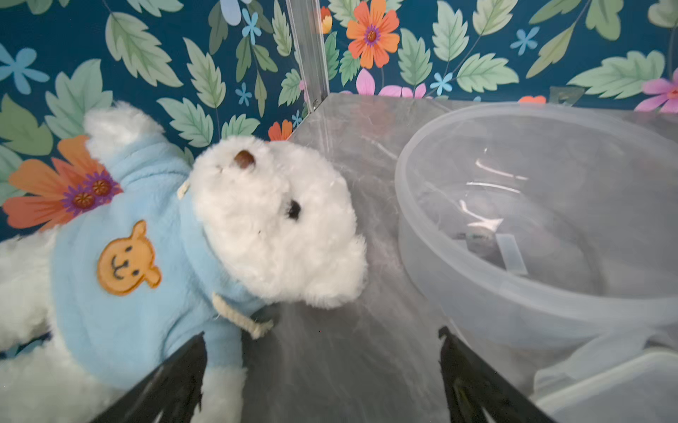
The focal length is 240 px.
Is the gripper more to the left than the round box at [531, 226] is?
Answer: yes
Would a 30 cm advance of the TCP along its approach vector fall short of the round box at [531, 226]?
Answer: no
